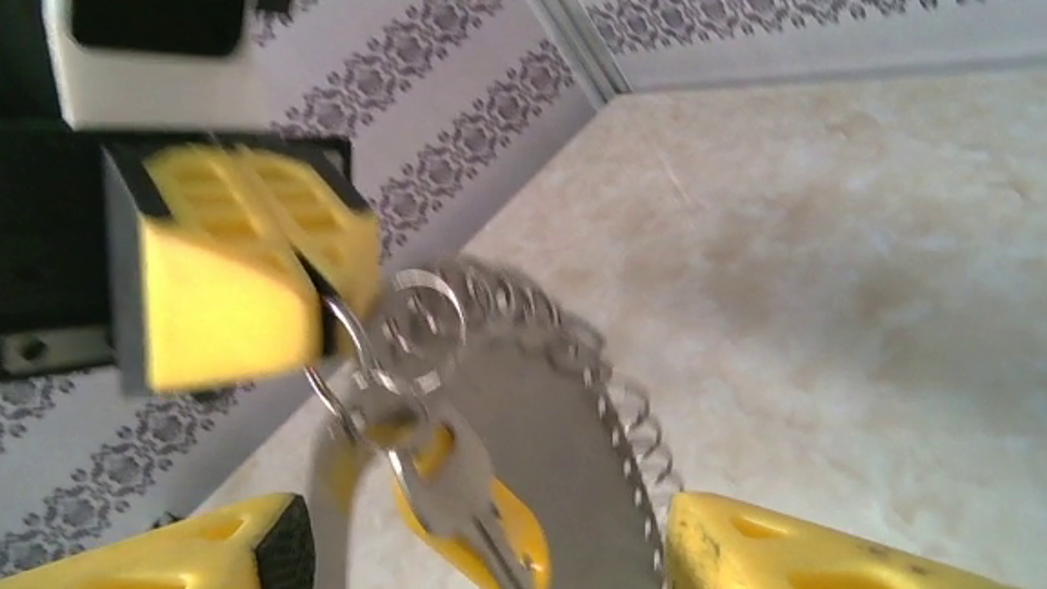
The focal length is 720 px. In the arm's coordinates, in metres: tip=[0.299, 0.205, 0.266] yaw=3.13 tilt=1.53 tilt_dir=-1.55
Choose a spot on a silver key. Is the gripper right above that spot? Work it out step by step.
Silver key: at (453, 506)
Spot straight below the gripper: below the image
Offset right in the image: about -0.025 m
Offset up in the image: about 0.036 m
Image right, in the arm's axes = (cos(yaw), sin(yaw)) = (cos(3.13), sin(3.13)) = (-1.000, 0.012)
Image up, in the arm's axes = (-sin(yaw), cos(yaw)) = (-0.012, -1.000)
Move = offset right * image right + offset up * image up = -0.025 * (-1.000, 0.012) + 0.036 * (-0.012, -1.000) = (0.025, -0.036) m
New position = tip + move = (0.299, 0.205) + (0.025, -0.036) = (0.324, 0.169) m
Distance to move = sqrt(0.025^2 + (-0.036)^2) = 0.044 m
Lined up (within 0.02 m)? 0.044 >= 0.02, so no
